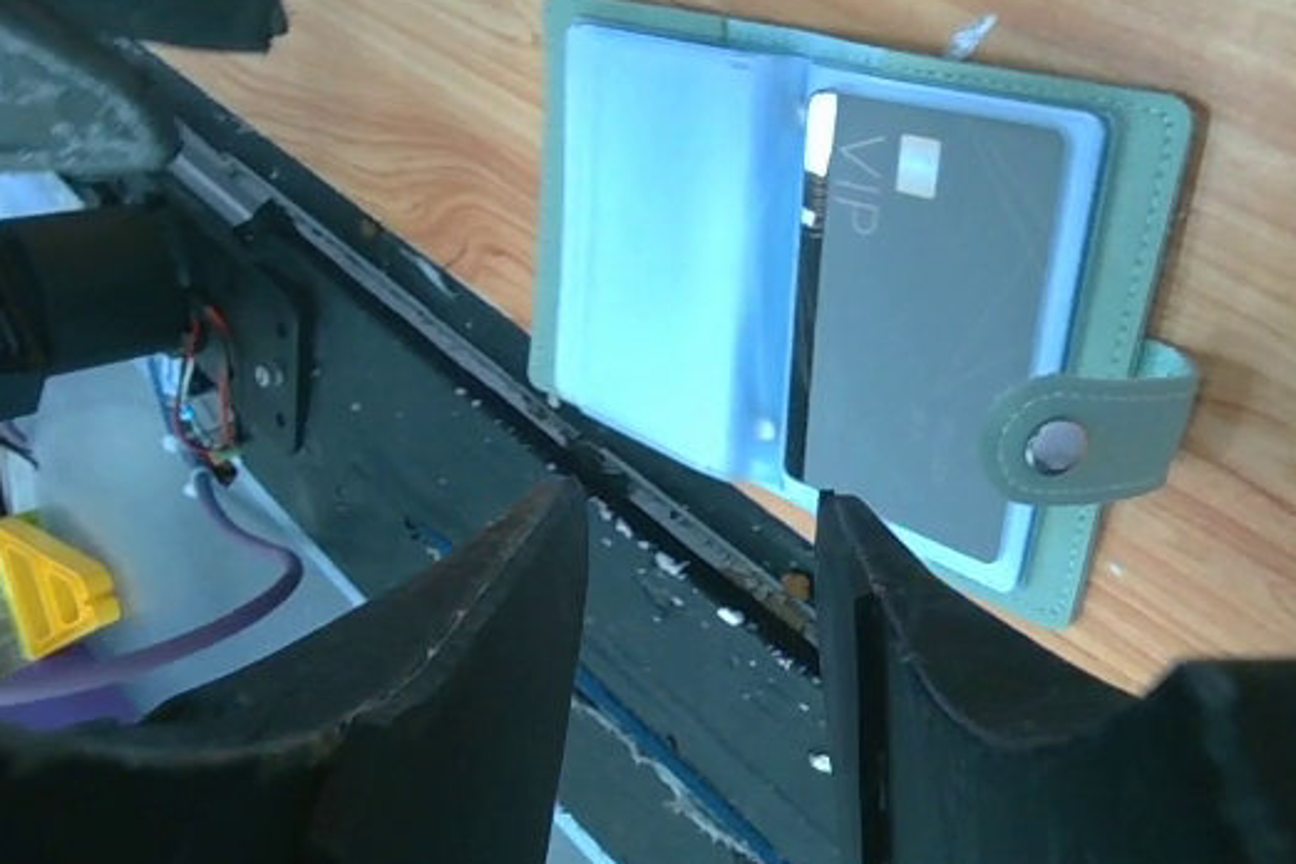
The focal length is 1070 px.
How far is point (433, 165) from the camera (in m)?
0.32
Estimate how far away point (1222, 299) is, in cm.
17.6
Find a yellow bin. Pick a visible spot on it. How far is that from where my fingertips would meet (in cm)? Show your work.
Where the fingertips would meet: pixel (696, 505), depth ≈ 14.9 cm
Yellow bin: pixel (58, 599), depth ≈ 66.1 cm
Forward = object depth − fingertip depth = 66.1 − 14.9 = 51.2 cm
Right of the fingertips ≈ -42.0 cm
Down from the fingertips ≈ 12.2 cm
Straight-line distance = √(forward² + right² + down²) = √(51.2² + (-42.0)² + 12.2²) = 67.3 cm
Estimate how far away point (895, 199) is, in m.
0.20
